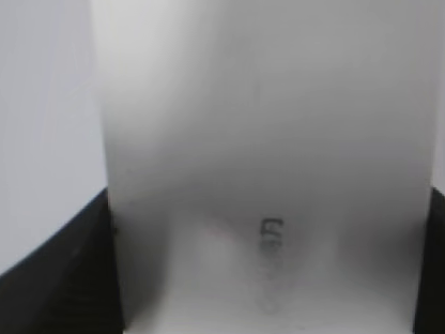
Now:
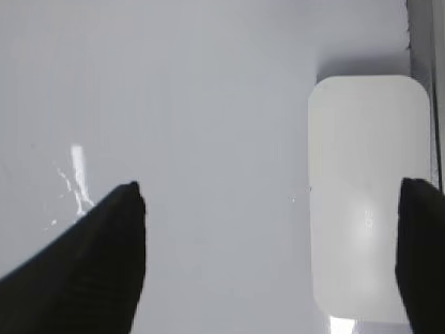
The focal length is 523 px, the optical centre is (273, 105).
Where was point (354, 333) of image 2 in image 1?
out of view
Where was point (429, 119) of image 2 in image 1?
out of view
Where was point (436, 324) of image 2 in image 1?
on the gripper
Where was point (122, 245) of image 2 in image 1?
on the gripper
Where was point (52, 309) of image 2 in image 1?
on the gripper
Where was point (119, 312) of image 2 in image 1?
on the gripper
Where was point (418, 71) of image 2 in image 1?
out of view
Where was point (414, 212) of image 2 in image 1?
on the gripper
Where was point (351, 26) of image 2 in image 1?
out of view
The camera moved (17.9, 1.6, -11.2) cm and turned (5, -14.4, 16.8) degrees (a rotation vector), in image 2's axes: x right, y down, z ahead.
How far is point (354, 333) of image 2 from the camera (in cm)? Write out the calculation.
Same point in image 1: out of view, so can't triangulate
Depth by eye ≈ 31.2 cm
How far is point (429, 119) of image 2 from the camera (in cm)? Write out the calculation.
Same point in image 1: out of view, so can't triangulate
Depth by eye ≈ 29.4 cm
